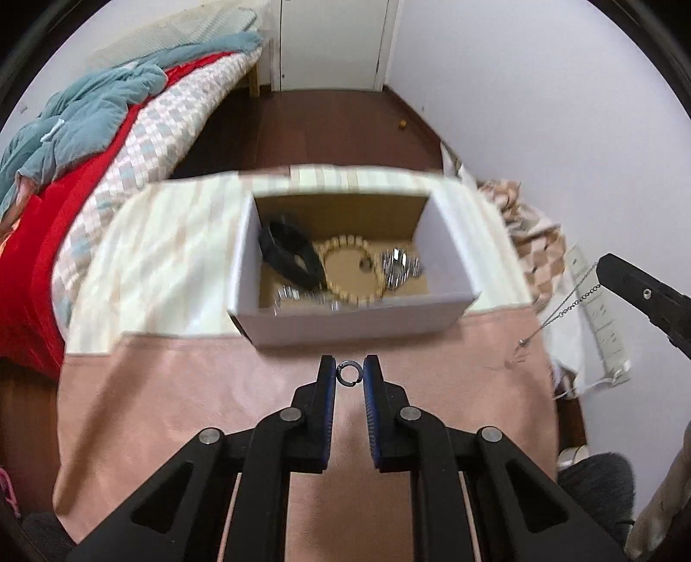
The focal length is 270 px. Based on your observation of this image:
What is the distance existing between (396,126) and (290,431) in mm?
1728

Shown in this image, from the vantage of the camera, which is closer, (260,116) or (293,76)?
(260,116)

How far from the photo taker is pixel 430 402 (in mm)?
208

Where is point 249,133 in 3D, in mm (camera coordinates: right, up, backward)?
(-543, 890, -1214)

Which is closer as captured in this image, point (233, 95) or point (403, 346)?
point (403, 346)

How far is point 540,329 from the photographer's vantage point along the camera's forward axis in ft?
0.842

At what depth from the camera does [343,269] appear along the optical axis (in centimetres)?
26.5

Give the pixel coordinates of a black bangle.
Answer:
[289,255]

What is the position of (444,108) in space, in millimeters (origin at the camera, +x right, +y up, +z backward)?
(530, 1004, -1114)

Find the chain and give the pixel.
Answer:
[561, 309]

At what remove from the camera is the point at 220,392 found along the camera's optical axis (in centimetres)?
19.4

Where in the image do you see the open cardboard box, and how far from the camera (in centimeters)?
(358, 320), 18.7 centimeters

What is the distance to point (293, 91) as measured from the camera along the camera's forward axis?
1.640 metres

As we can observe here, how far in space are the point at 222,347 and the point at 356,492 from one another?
167 millimetres

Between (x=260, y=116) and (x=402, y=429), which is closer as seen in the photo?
(x=402, y=429)

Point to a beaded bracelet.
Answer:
(350,272)

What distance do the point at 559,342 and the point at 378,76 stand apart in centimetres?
226.3

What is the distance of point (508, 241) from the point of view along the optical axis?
12.43 inches

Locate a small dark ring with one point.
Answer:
[349,374]

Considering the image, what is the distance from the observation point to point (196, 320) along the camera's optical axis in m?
0.221

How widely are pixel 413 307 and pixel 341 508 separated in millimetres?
168

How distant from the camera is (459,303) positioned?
0.617 feet

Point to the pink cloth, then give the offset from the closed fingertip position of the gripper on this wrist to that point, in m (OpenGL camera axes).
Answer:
(172, 410), offset (-0.152, -0.067, -0.047)
